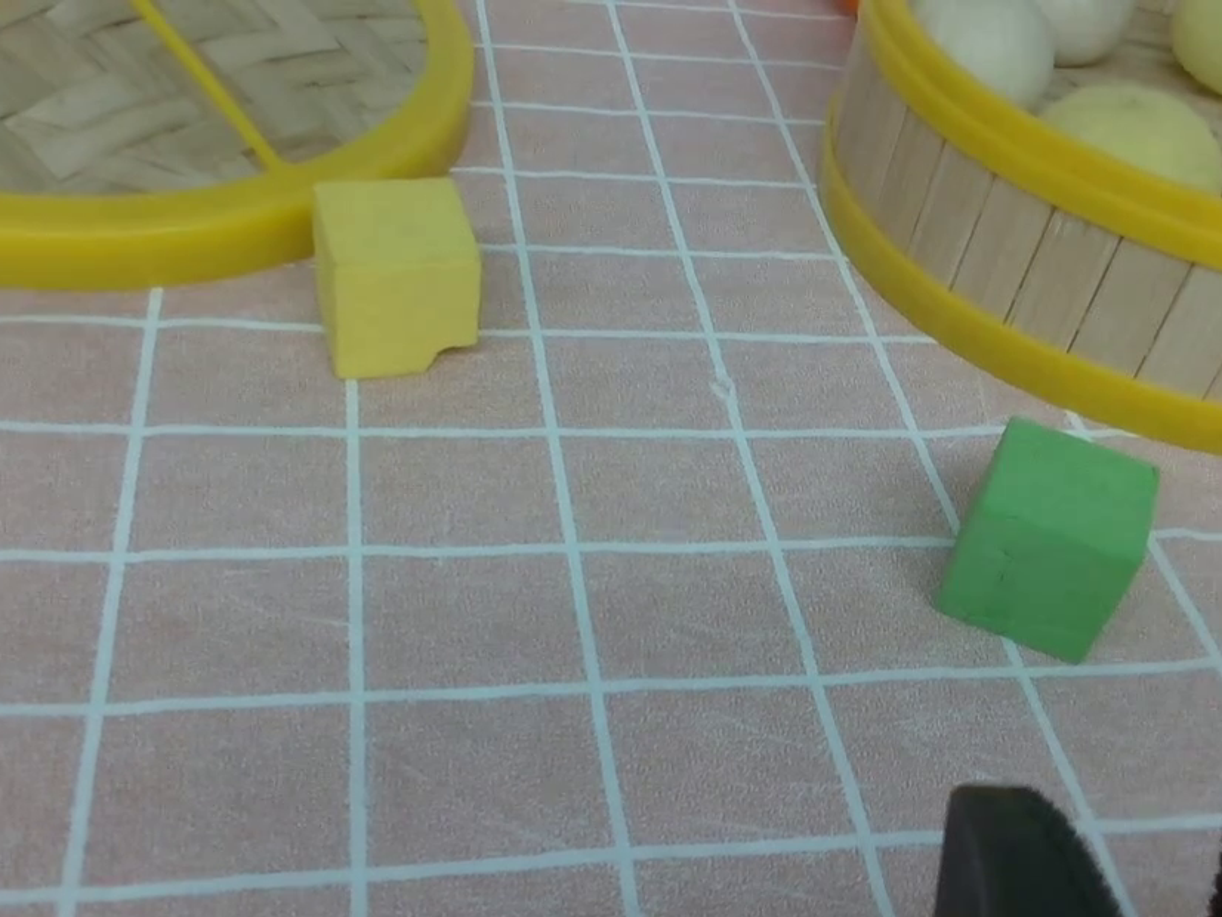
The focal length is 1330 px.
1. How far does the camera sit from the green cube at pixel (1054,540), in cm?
29.9cm
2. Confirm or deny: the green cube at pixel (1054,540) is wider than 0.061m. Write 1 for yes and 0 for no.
0
